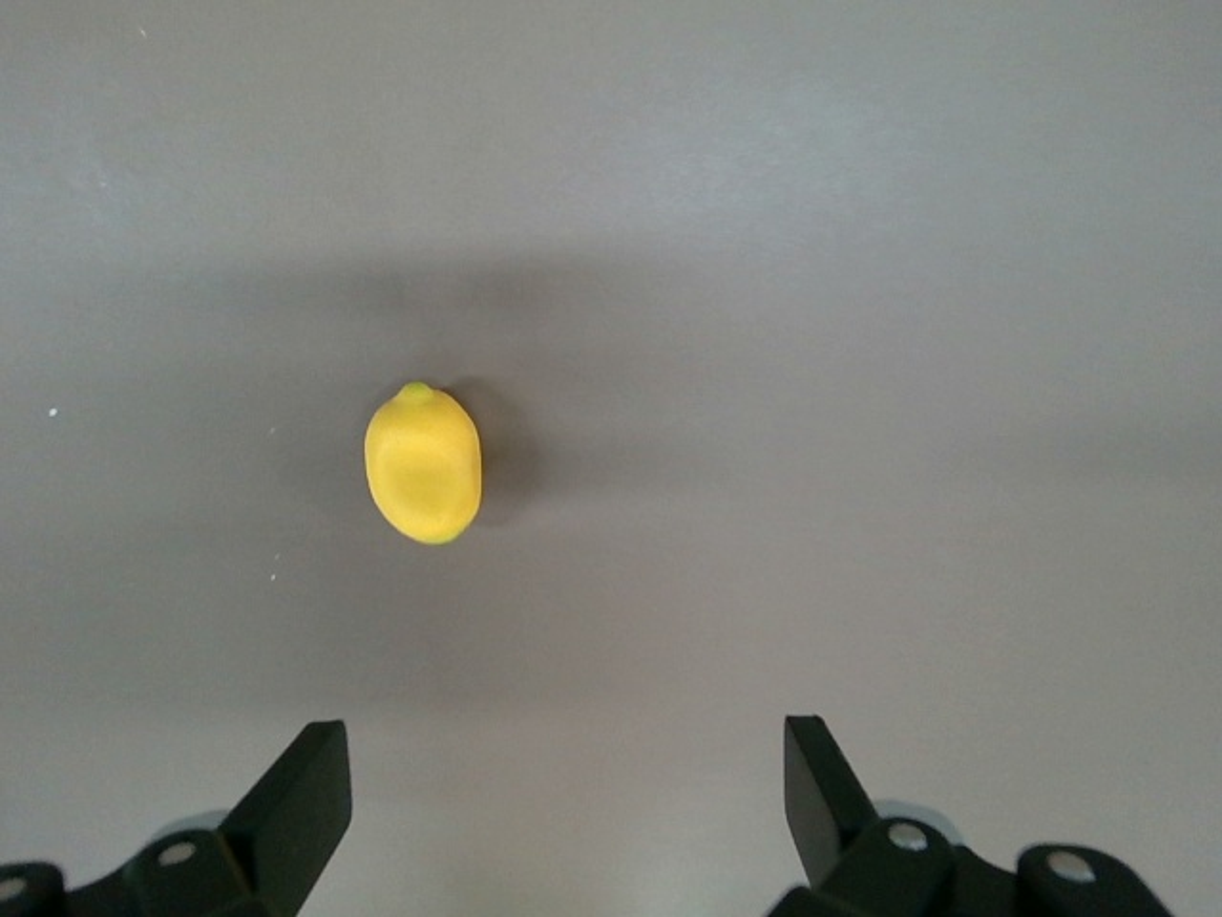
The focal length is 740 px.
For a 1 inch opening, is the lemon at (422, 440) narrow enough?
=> no
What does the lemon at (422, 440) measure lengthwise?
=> Best guess, 3.4 inches.
